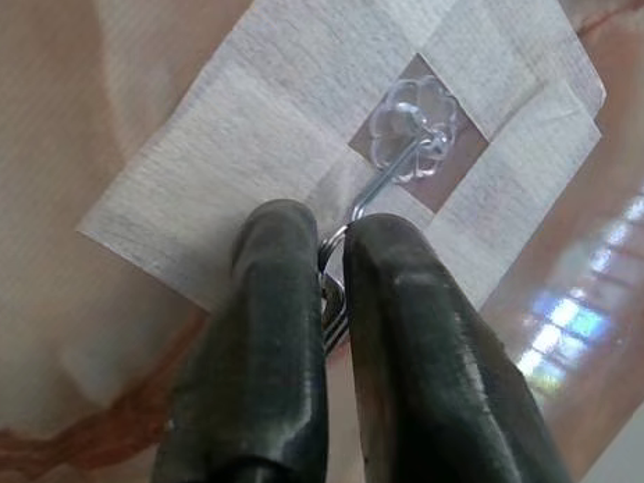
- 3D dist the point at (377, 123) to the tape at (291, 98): 0.021 m.
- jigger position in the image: No jigger visible.
